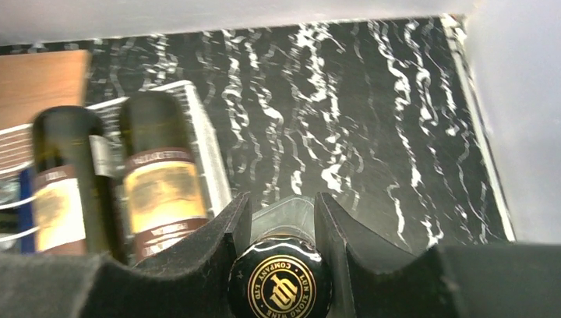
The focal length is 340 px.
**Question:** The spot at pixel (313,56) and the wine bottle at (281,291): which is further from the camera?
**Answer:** Probably the spot at pixel (313,56).

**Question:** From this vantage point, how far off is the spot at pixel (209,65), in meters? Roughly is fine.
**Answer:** Approximately 0.58 m.

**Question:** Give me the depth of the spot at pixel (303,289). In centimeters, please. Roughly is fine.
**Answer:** The depth is 9 cm.

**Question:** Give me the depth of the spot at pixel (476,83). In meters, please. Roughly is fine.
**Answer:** Looks like 0.57 m.

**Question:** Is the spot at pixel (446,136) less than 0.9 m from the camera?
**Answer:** yes

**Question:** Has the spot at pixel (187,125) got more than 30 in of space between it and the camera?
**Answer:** no

